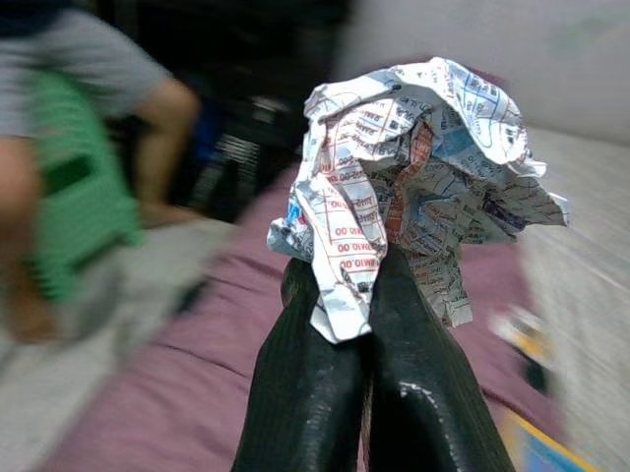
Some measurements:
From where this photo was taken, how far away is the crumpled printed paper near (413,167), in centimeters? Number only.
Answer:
10.0
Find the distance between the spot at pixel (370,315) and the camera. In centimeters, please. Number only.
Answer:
6.4
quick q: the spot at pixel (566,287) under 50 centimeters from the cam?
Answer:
Nope.
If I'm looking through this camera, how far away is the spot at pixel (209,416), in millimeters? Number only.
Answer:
404
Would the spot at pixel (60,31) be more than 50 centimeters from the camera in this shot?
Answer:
Yep.
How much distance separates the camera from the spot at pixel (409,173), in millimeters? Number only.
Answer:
102
